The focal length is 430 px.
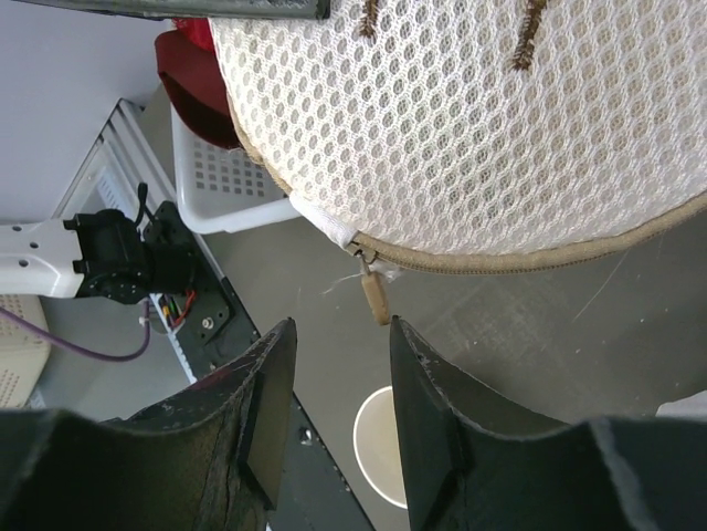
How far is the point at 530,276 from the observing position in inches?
13.65

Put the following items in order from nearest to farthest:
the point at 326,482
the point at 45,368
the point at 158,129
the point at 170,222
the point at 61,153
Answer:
the point at 326,482
the point at 170,222
the point at 158,129
the point at 61,153
the point at 45,368

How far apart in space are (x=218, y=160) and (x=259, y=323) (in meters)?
0.185

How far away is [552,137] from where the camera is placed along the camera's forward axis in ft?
0.346

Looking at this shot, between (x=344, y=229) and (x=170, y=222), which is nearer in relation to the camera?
(x=344, y=229)

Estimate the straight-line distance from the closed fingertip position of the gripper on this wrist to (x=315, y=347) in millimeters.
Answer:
315

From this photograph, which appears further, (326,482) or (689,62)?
(326,482)

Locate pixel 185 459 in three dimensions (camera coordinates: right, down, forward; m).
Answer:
(-0.019, 0.021, 0.048)

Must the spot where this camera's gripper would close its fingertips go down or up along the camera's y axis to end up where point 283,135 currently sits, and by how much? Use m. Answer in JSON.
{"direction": "up", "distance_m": 0.058}

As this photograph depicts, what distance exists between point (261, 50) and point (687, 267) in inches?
12.42

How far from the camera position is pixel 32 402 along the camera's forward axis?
2.493 ft

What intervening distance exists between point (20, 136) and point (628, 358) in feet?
2.604

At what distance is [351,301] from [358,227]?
311mm

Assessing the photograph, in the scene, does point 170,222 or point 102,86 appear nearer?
point 170,222

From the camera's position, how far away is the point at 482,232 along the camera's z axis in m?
0.118

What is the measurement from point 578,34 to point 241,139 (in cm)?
9.3

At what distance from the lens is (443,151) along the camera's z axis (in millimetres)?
113

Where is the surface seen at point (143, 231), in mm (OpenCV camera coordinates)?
(-291, -52, 597)

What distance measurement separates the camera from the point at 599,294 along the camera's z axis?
32.1 cm

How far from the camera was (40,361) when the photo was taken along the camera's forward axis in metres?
0.709

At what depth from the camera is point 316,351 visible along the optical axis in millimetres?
455

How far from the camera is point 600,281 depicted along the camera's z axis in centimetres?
32.1

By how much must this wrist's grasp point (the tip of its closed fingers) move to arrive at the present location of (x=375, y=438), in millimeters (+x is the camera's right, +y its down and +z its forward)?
(20, 104, 168)

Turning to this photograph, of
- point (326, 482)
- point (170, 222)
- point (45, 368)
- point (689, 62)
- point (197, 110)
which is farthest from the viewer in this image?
point (45, 368)

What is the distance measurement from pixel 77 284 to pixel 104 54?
1.228 feet

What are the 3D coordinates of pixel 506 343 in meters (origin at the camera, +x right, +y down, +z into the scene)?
(0.126, 0.061, 0.354)

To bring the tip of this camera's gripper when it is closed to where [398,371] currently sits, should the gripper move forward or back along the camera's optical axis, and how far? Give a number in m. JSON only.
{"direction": "back", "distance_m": 0.029}
